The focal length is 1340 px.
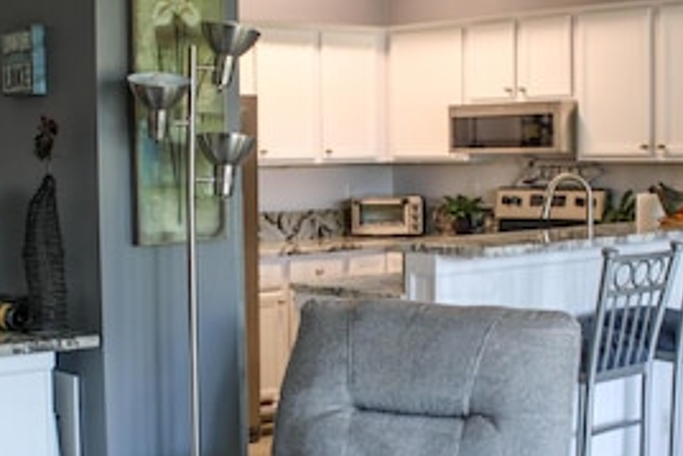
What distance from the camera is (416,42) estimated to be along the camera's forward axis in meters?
7.57

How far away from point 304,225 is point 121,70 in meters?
3.77

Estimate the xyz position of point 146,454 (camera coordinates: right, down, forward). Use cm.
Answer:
(-59, 68, 399)

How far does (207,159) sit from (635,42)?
3139 mm

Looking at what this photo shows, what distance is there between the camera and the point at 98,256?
12.7 ft

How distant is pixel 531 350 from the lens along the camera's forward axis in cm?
342

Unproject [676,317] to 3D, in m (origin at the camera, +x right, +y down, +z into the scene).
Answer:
(1.20, 0.32, 4.78)

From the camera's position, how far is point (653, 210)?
19.7 feet

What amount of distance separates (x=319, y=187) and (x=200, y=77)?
372 centimetres

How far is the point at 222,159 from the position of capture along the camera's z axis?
3903 millimetres

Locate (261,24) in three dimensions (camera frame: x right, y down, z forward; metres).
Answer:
(-0.42, -1.07, 7.05)

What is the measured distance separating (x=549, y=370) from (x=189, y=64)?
1373 millimetres

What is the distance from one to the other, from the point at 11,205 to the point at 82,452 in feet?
2.81

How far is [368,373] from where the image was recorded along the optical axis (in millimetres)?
3567

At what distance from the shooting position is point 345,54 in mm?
7511

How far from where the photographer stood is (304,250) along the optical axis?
6.74m

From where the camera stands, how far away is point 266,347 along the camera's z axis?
6.46 metres

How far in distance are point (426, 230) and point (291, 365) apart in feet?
13.7
